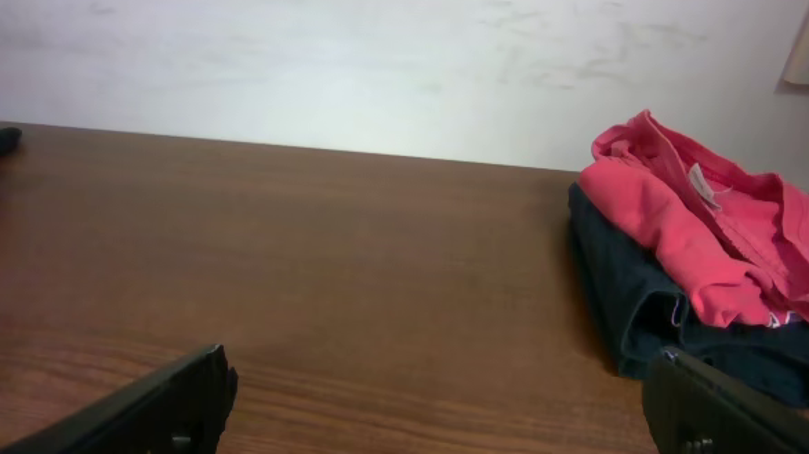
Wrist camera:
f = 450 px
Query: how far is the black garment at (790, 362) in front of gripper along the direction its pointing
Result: 15.6 cm along the approach axis.
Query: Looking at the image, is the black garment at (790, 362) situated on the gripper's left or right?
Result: Right, as far as I can tell.
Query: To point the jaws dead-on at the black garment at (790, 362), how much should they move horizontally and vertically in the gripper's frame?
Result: You'd move 23.5 cm right and 14.8 cm down.
